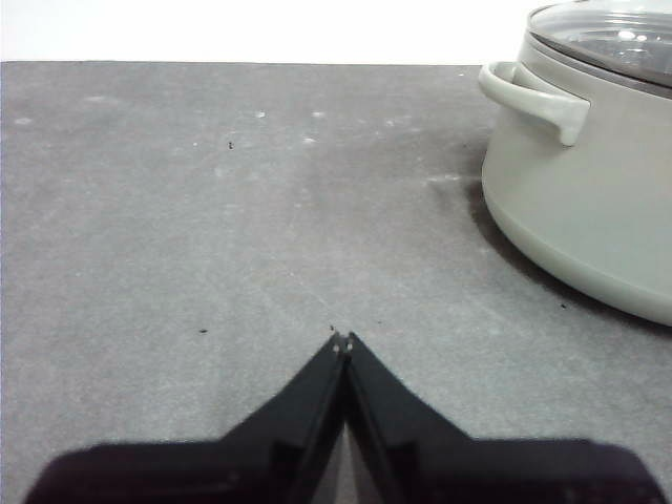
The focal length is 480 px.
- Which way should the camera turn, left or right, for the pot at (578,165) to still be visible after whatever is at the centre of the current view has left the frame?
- Right
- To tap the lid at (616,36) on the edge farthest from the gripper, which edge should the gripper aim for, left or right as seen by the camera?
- Right
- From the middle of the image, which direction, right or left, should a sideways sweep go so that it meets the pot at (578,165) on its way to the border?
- Right
